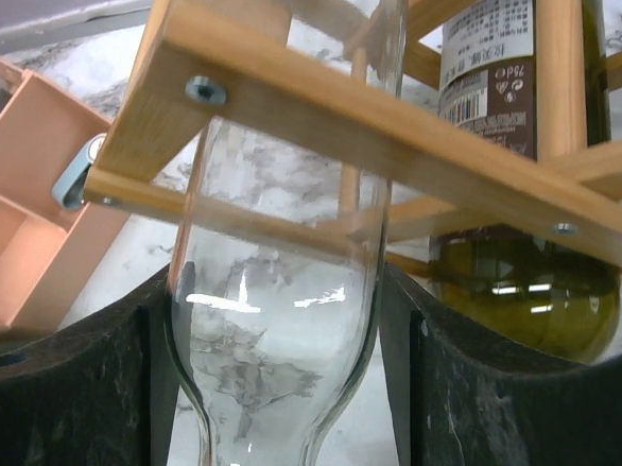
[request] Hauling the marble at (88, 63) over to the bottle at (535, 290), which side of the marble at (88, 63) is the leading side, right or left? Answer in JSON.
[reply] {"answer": "right"}
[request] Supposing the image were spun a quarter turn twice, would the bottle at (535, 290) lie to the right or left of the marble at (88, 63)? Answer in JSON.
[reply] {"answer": "left"}
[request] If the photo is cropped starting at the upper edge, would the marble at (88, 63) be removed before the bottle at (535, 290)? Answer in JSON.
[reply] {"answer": "yes"}
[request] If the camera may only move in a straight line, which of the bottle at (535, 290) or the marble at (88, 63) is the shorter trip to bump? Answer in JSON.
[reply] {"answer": "the bottle"}
